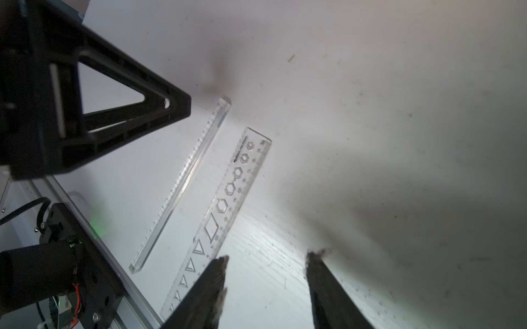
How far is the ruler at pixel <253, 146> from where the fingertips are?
0.102 m

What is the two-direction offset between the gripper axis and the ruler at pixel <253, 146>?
left by 0.011 m, then up by 0.023 m

